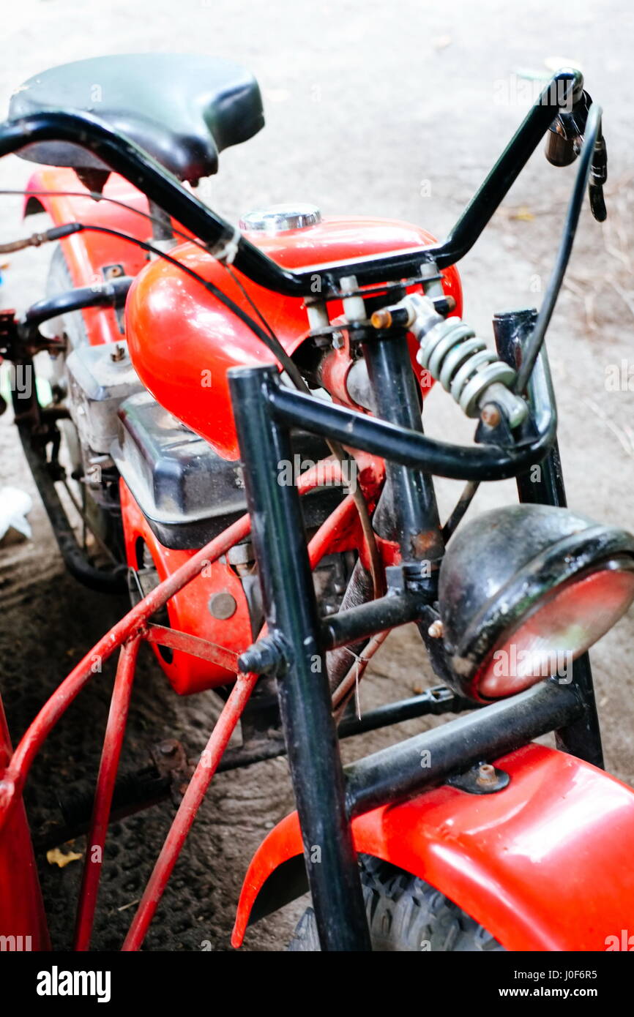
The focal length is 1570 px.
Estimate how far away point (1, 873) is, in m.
1.34
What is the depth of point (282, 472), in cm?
114.8
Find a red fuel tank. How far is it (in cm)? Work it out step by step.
Position in the image: (217, 336)
Edges: (140, 373), (406, 224)
Apparent size = √((406 − 140)² + (373 − 224)²) = 305 px
Actual size ≈ 26.7 cm
Distance = focal length × actual size ÷ apparent size = 1570 × 26.7 ÷ 305 = 137.4 cm
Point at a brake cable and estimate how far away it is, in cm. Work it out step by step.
Position in the image: (563, 249)
Edges: (520, 393), (599, 107)
Apparent size = √((599 − 520)² + (393 − 107)²) = 297 px
Actual size ≈ 21.6 cm
Distance = focal length × actual size ÷ apparent size = 1570 × 21.6 ÷ 297 = 114.2 cm
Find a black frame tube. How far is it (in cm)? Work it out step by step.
Position in the image: (301, 667)
Edges: (248, 370), (346, 948)
Apparent size = √((346 − 248)² + (948 − 370)²) = 586 px
Actual size ≈ 43.7 cm
Distance = focal length × actual size ÷ apparent size = 1570 × 43.7 ÷ 586 = 117.1 cm
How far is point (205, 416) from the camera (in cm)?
140.7
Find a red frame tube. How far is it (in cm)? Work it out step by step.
Position in the image: (106, 792)
Edges: (78, 950), (133, 639)
Apparent size = √((133 − 78)² + (950 − 639)²) = 316 px
Actual size ≈ 29.0 cm
Distance = focal length × actual size ÷ apparent size = 1570 × 29.0 ÷ 316 = 144.1 cm
